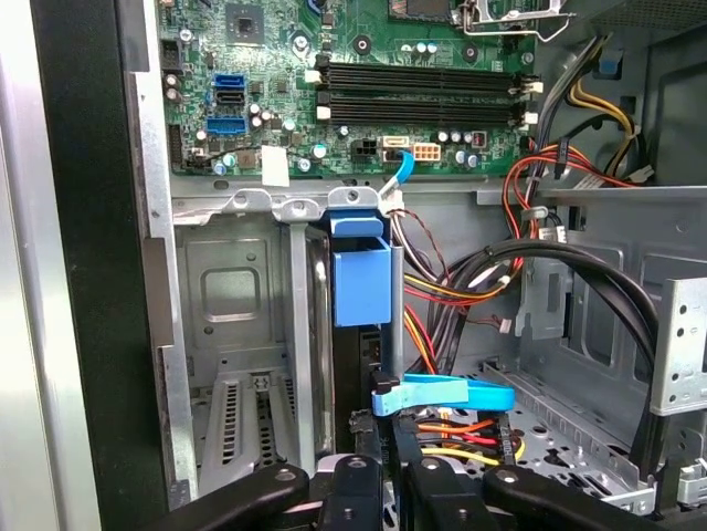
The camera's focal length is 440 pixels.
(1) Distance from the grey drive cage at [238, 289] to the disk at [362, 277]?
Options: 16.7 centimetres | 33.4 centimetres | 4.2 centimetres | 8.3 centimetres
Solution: 16.7 centimetres
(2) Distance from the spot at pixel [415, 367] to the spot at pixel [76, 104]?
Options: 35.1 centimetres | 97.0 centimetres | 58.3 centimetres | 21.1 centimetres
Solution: 21.1 centimetres
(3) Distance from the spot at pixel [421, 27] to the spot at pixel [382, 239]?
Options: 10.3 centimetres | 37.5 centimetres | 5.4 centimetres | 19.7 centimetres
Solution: 19.7 centimetres
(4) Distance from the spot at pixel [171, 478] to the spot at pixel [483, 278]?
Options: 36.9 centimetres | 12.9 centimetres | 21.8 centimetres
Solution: 21.8 centimetres
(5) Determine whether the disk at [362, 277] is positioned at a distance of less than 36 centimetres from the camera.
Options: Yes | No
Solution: Yes
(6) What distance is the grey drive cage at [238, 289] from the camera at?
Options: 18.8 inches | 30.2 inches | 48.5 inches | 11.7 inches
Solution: 11.7 inches
